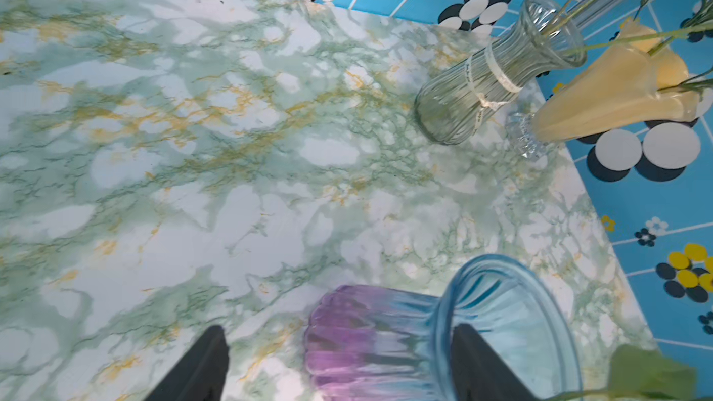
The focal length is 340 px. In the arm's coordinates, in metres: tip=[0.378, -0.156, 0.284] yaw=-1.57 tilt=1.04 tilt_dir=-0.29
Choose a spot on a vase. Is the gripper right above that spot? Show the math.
Vase: pixel (463, 95)
Where the gripper would land: (205, 346)
Offset right in the image ≈ 0.277 m
Offset up in the image ≈ 0.284 m
Image right, in the arm's axes = (cos(yaw), sin(yaw)) = (cos(-1.57), sin(-1.57)) = (0.001, -1.000)
Image up, in the arm's axes = (-sin(yaw), cos(yaw)) = (1.000, 0.001)
Move = offset right × image right + offset up × image up = 0.277 × (0.001, -1.000) + 0.284 × (1.000, 0.001) = (0.284, -0.277) m
Target = tip + move = (0.378, -0.156) + (0.284, -0.277) = (0.662, -0.433) m
Length of the move = √(0.284² + (-0.277)²) = 0.397 m
Lined up (within 0.02 m)? 0.397 ≥ 0.02, so no
